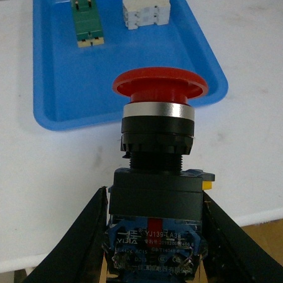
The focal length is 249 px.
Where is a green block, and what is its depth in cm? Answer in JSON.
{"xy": [86, 16], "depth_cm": 40.5}
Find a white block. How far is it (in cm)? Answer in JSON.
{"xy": [145, 8], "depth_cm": 40.4}
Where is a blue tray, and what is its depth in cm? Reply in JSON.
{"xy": [51, 77], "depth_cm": 37.0}
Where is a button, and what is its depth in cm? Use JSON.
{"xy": [157, 159], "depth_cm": 8.5}
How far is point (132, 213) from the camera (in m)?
0.08
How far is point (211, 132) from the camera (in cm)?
33.3
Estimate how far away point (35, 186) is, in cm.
30.2
